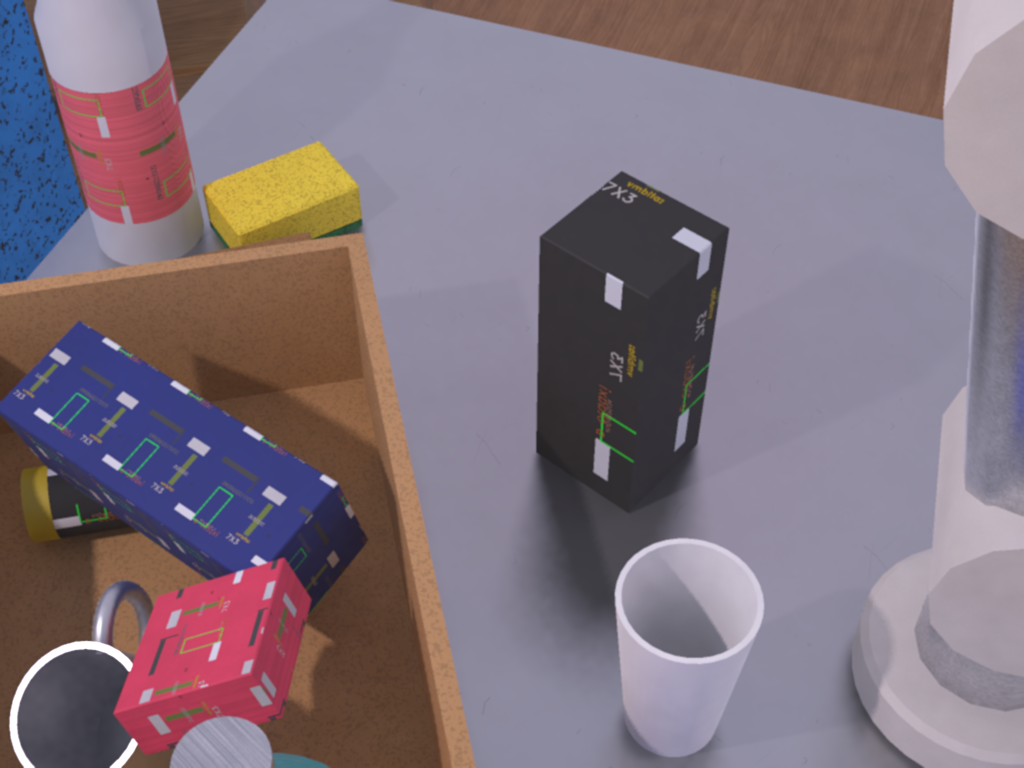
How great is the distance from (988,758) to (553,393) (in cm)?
30.9

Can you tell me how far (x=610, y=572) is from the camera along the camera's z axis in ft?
2.777

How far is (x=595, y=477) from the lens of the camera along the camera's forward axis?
0.876 metres

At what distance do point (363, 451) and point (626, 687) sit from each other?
25.1 cm

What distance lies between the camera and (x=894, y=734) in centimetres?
76.2

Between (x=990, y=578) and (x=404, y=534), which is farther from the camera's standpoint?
(x=404, y=534)

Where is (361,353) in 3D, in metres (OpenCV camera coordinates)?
(-0.095, -0.019, 0.914)

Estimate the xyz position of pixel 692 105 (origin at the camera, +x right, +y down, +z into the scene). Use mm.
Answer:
(143, -221, 1143)

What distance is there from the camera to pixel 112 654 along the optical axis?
68.0 centimetres

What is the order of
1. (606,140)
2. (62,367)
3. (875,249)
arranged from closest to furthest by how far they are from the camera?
1. (62,367)
2. (875,249)
3. (606,140)

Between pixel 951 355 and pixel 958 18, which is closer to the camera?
pixel 958 18

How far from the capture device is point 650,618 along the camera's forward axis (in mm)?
757

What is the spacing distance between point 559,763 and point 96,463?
0.291m

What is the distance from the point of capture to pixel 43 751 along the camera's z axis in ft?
2.276

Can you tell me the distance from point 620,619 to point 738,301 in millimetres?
364

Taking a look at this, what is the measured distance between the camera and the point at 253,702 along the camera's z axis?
24.97 inches

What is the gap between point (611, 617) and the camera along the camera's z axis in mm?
826

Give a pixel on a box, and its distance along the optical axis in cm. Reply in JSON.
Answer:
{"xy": [180, 466], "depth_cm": 74.7}
